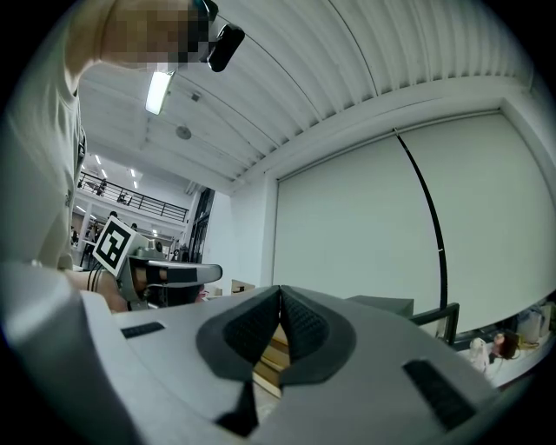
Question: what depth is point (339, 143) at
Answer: 4.5 ft.

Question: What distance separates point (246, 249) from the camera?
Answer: 6.3 ft.

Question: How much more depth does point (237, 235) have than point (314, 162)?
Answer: 1.6 ft.

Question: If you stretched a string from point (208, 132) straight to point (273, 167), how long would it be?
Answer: 3.7 ft.

